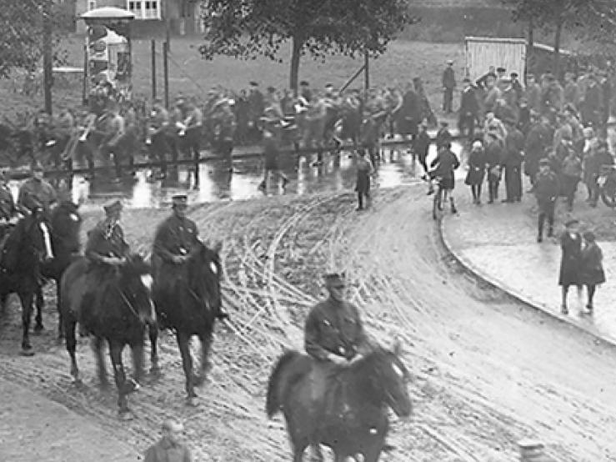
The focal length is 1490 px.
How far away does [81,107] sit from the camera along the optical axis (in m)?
44.9

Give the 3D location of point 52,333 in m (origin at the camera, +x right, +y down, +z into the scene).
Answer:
(-3.81, 1.53, 22.22)

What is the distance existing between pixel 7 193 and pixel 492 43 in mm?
32284

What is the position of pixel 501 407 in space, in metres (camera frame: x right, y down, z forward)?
(2.38, 2.17, 18.39)

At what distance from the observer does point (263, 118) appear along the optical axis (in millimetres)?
41523

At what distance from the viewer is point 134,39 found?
62916 millimetres

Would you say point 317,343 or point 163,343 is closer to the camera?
point 317,343

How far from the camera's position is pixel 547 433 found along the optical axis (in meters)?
17.4

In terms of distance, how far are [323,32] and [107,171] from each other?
9.87 m

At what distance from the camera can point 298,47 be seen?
46030 mm

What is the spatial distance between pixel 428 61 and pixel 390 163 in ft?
67.8

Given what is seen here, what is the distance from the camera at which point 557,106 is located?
1666 inches

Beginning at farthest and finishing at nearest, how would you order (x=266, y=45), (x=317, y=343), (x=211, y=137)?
(x=266, y=45) → (x=211, y=137) → (x=317, y=343)

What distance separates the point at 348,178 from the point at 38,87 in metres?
14.9

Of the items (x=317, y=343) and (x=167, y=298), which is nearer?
(x=317, y=343)

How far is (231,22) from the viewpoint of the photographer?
45609mm

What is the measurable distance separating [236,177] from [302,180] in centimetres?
181

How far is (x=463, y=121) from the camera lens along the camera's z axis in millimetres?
43786

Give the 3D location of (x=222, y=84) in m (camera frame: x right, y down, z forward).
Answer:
(-3.10, -5.28, 53.88)

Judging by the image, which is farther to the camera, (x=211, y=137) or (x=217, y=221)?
(x=211, y=137)

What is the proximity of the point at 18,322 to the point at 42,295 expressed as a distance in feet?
1.80

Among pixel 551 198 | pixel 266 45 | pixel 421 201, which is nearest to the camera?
pixel 551 198

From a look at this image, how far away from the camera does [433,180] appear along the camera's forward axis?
31.7m
